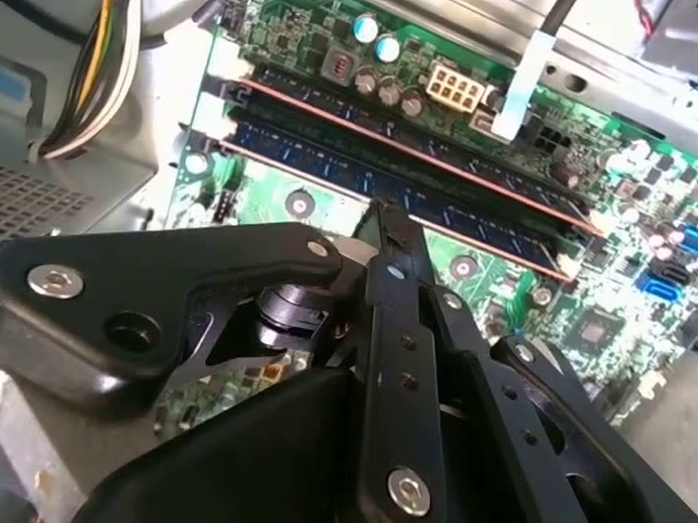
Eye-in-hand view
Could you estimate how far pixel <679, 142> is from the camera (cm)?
20.6 centimeters

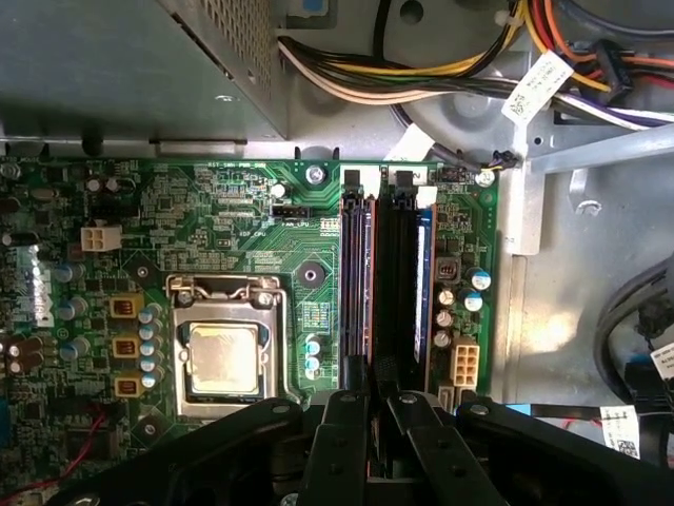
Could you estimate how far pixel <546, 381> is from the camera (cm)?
20.6 centimeters

